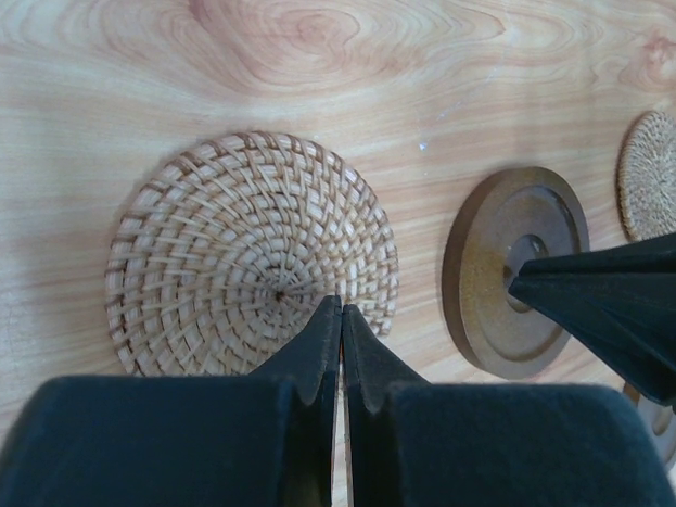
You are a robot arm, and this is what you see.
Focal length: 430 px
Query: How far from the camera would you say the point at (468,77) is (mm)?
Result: 195 millimeters
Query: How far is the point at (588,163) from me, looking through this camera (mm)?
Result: 254 millimeters
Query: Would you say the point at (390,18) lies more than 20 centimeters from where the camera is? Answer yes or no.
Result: no
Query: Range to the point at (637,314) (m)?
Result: 0.17 meters
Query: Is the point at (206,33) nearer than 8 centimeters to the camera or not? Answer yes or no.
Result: no
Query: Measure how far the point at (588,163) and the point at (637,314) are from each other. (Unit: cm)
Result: 12 centimeters
